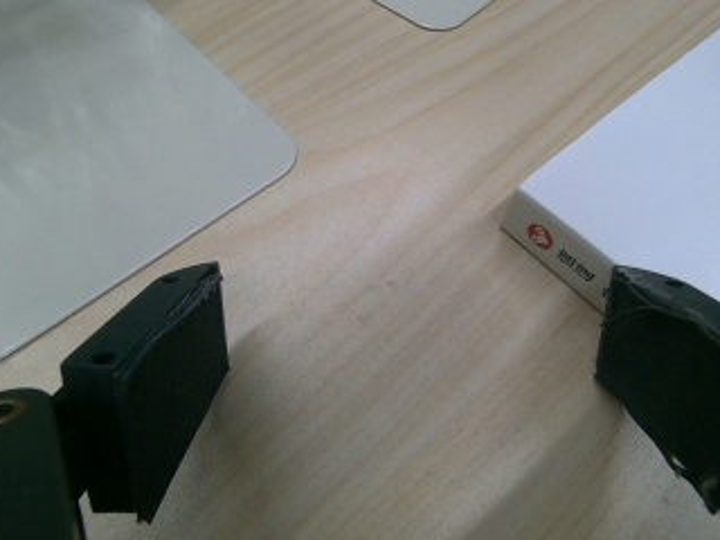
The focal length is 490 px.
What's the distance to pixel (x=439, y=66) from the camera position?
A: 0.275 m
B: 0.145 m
B
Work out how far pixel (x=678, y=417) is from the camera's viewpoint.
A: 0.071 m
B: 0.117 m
A
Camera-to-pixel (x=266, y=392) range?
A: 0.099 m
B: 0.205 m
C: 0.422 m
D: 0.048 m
A
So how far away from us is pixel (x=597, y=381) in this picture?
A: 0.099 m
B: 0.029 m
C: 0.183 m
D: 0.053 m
A
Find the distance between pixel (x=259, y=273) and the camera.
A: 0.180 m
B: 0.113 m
B
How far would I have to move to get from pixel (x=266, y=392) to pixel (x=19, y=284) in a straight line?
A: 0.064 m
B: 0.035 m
A
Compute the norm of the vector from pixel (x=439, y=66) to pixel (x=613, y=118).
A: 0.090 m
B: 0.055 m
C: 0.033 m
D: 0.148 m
B
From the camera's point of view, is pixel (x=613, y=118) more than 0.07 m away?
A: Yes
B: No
A
